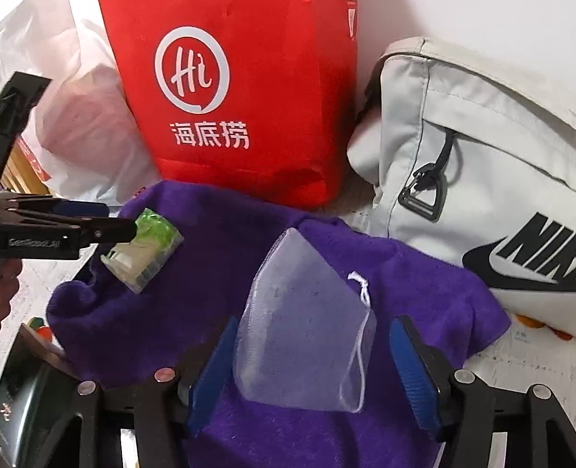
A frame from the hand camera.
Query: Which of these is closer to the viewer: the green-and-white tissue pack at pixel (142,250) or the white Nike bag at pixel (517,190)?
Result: The white Nike bag.
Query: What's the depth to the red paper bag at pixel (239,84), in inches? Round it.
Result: 8 inches.
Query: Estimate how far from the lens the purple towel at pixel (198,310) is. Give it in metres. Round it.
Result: 0.22 metres.
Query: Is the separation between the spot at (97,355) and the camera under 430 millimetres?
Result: Yes.
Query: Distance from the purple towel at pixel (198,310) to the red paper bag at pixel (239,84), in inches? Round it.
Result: 7 inches.
